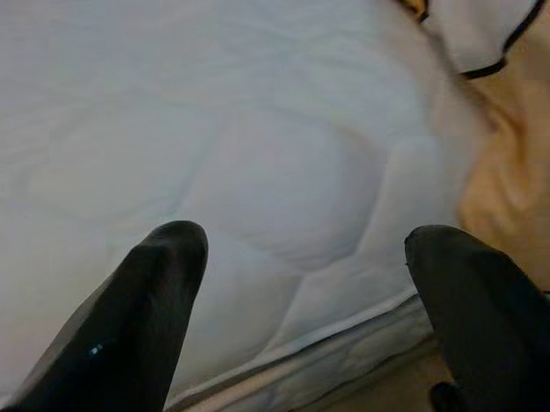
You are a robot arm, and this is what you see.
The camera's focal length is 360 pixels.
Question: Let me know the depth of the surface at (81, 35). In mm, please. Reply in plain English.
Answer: The surface at (81, 35) lies at roughly 325 mm from the camera.

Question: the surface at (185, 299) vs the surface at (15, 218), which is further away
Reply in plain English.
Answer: Measured from the camera, the farther of the surface at (185, 299) and the surface at (15, 218) is the surface at (15, 218).

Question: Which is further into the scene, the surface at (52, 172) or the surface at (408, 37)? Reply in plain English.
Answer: Comparing the surface at (408, 37) and the surface at (52, 172), the more distant object is the surface at (408, 37).

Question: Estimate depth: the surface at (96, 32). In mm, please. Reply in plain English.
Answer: The camera sees the surface at (96, 32) at a depth of 325 mm.

